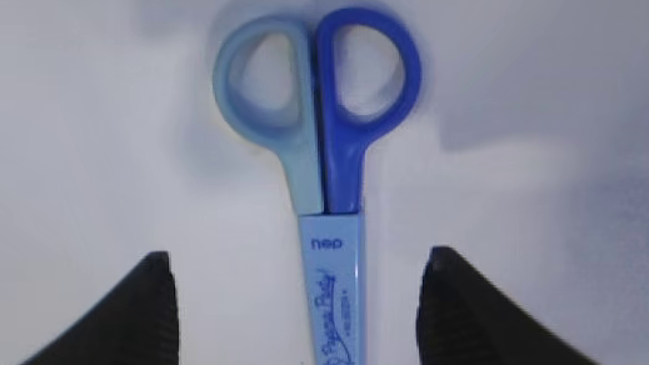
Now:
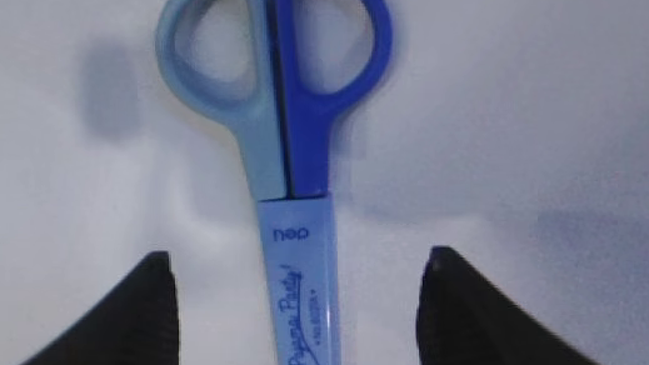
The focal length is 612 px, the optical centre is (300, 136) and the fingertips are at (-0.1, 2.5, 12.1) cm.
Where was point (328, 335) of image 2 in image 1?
[356, 328]
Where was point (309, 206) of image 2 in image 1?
[344, 220]
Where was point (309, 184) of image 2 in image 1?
[344, 201]
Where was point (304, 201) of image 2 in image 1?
[339, 216]
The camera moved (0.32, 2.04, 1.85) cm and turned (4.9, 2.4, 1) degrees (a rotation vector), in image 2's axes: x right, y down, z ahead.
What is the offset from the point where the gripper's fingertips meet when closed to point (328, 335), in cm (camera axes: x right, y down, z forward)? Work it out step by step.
In image 1: (356, 328)
Lens distortion: small
Corrected for the turn = (356, 328) rotated by (-4.9, -2.4, -1) degrees = (335, 386)
Shift in y = 386 − 335 = 51 px
Pixels from centre = 386 − 136 = 250 px
Depth = (focal length × move down − pixels from centre × move ahead) ÷ shift = (612 × 2.04 − 250 × 1.85) ÷ 51 = (1248.48 − 462.5) ÷ 51 = 785.98 ÷ 51 = 15.4 cm
Right of the camera = (x − centre x) × depth ÷ focal length = (328 − 300) × 15.4 ÷ 612 = 0.7 cm
Down from the camera = (y − centre y) × depth ÷ focal length = (335 − 136) × 15.4 ÷ 612 = 5.0 cm
From the fingertips = (right, down, depth) − fingertips = (0.7, 5.0, 15.4) − (-0.1, 2.5, 12.1) = (0.8, 2.5, 3.3) cm
Between the fingers? no
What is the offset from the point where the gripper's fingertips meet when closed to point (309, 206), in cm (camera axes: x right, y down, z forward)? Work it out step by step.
In image 1: (344, 220)
Lens distortion: small
Corrected for the turn = (344, 220) rotated by (-4.9, -2.4, -1) degrees = (321, 273)
Shift in y = 273 − 206 = 67 px
Pixels from centre = 273 − 136 = 137 px
Depth = (focal length × move down − pixels from centre × move ahead) ÷ shift = (612 × 2.04 − 137 × 1.85) ÷ 67 = (1248.48 − 253.45) ÷ 67 = 995.03 ÷ 67 = 14.9 cm
Right of the camera = (x − centre x) × depth ÷ focal length = (309 − 300) × 14.9 ÷ 612 = 0.2 cm
Down from the camera = (y − centre y) × depth ÷ focal length = (206 − 136) × 14.9 ÷ 612 = 1.7 cm
From the fingertips = (right, down, depth) − fingertips = (0.2, 1.7, 14.9) − (-0.1, 2.5, 12.1) = (0.3, -0.8, 2.8) cm
Between the fingers? no
